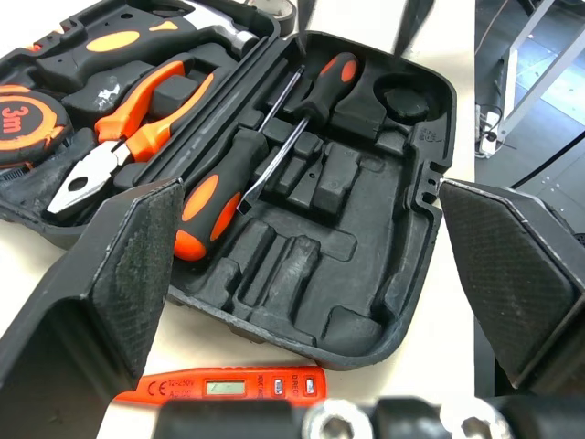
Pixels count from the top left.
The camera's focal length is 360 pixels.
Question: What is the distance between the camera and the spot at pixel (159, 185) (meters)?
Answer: 0.086 meters

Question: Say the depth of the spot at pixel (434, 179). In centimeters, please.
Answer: 22.5 centimeters

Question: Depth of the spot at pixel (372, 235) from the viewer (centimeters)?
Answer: 22.0 centimeters

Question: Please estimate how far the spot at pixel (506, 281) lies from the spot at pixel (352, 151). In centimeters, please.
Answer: 17.9 centimeters

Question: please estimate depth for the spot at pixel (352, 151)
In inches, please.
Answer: 9.4 inches

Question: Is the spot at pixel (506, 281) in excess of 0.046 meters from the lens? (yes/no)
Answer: Yes

